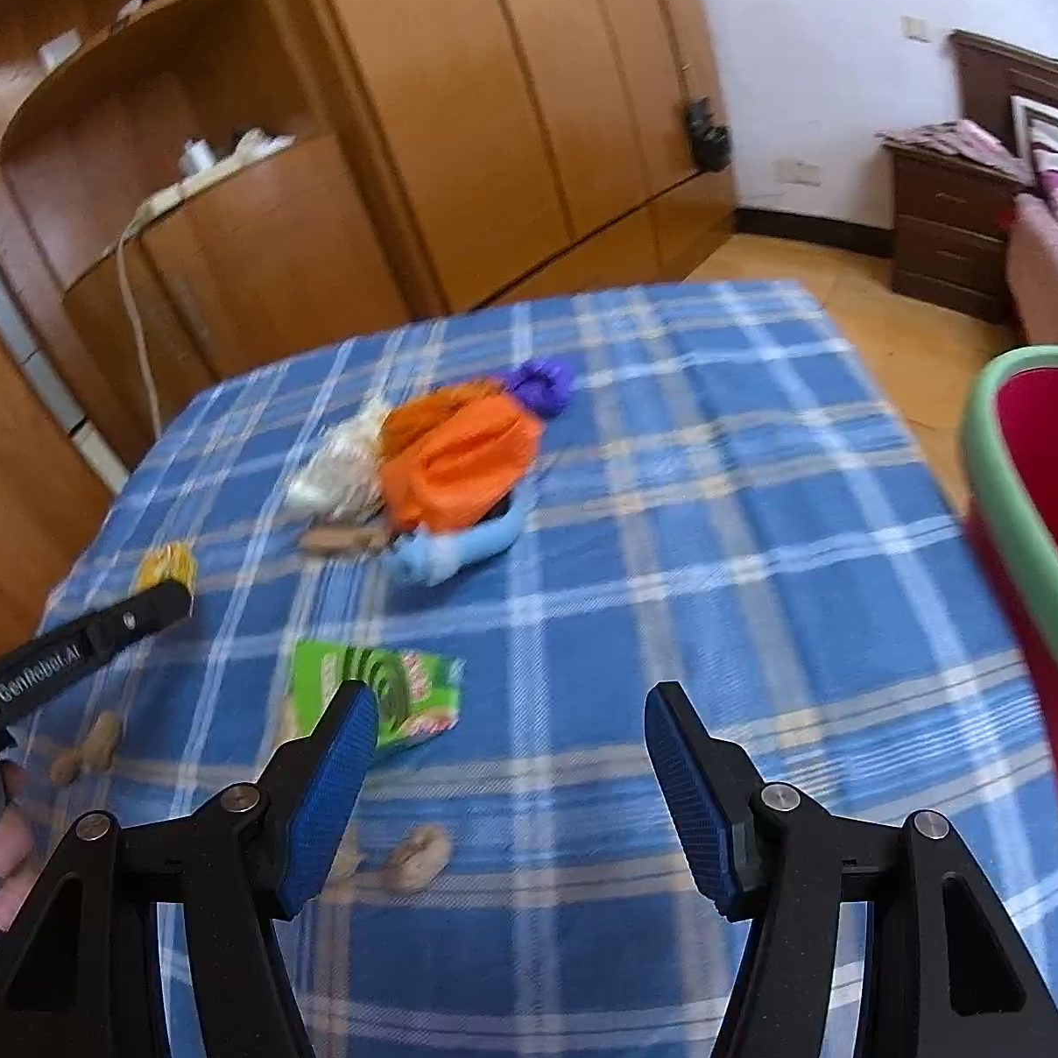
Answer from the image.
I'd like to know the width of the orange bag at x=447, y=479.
37mm
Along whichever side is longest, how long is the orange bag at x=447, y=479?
69mm
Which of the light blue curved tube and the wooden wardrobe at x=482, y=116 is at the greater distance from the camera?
the wooden wardrobe
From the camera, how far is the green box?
188mm
